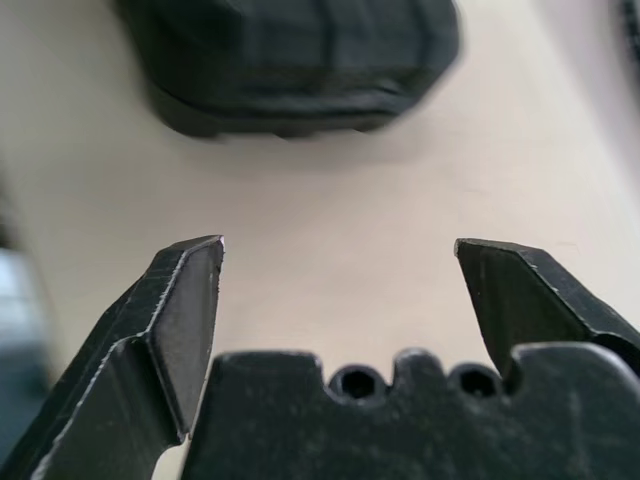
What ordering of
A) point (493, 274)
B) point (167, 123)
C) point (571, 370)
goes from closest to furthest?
point (571, 370) → point (493, 274) → point (167, 123)

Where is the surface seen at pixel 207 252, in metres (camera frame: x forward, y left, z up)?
(0.088, 0.024, -0.003)

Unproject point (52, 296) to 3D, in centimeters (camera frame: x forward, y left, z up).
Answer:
(12.9, 8.7, -2.0)

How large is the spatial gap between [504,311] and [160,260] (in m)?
0.07

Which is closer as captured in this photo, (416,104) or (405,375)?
(405,375)

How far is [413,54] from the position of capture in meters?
0.16

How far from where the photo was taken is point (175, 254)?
0.251 ft

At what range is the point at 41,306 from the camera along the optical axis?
0.13m

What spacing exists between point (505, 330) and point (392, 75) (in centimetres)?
12.1

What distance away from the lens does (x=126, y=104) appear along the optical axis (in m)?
0.16

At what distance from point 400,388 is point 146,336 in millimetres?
37

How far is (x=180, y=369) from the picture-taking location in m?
0.07

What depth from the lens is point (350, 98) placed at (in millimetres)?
173

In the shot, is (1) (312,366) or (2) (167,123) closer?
(1) (312,366)

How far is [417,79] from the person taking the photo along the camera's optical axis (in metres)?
0.17

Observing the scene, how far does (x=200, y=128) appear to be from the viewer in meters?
0.17

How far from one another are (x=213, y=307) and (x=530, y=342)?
2.63 inches

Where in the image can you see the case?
(291, 60)
